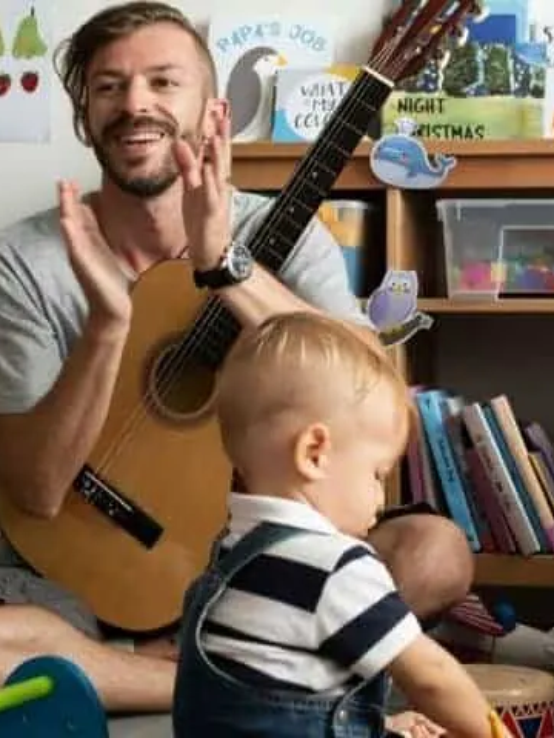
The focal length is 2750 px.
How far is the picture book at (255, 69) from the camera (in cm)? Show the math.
Edges: (209, 48), (334, 48)
Physical size: about 17.5 cm
Size in the image = 334 - 209 = 125 px
Depth = focal length * physical size / size in the image = 2750 * 17.5 / 125 = 385.0 cm
